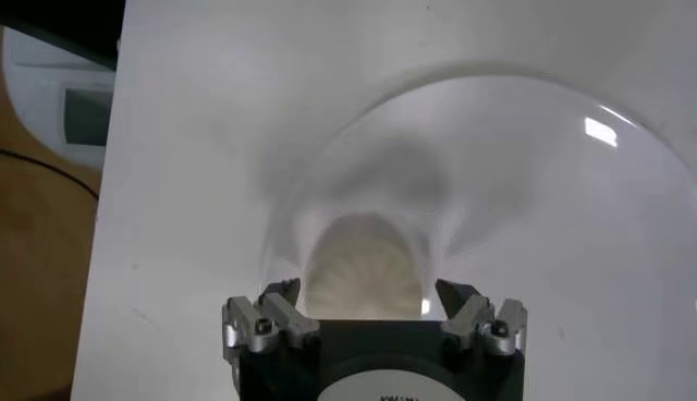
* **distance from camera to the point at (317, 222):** 10 inches
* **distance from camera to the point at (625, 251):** 10 inches
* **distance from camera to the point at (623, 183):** 10 inches
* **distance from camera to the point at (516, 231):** 10 inches
